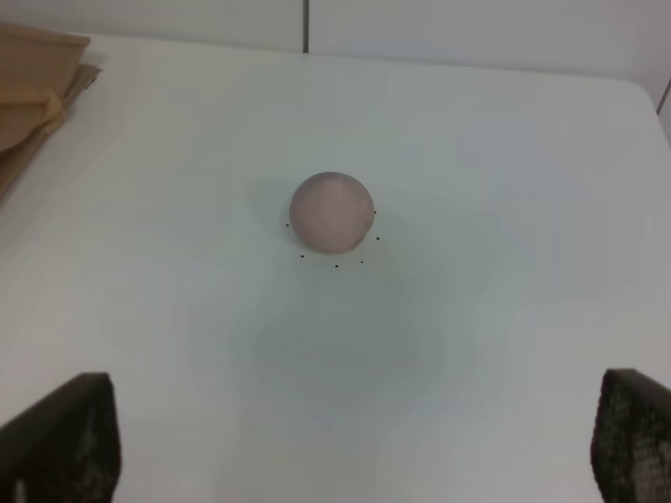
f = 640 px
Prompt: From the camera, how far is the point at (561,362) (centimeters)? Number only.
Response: 44.6

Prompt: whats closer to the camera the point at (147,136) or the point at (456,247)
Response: point at (456,247)

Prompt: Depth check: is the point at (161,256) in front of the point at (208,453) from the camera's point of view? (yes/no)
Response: No.

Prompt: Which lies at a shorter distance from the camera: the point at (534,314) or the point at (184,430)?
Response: point at (184,430)

